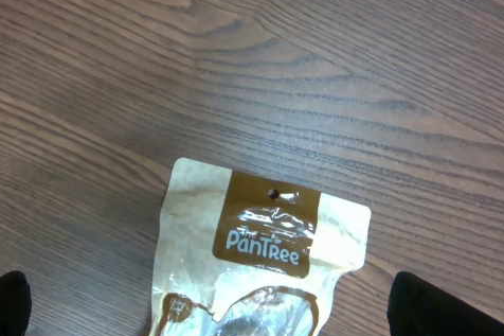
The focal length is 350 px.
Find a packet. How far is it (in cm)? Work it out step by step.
Pixel: (263, 237)
Opposite edges: (156, 257), (334, 283)
Size in the image = √((334 - 156)² + (283 - 257)²) = 180 px
True size ≈ 13.6 cm
Distance from the camera = focal length · true size / size in the image = 350 · 13.6 / 180 = 26.4 cm
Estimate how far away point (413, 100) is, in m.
0.259
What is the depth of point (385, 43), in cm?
25.6
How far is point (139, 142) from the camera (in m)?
0.262
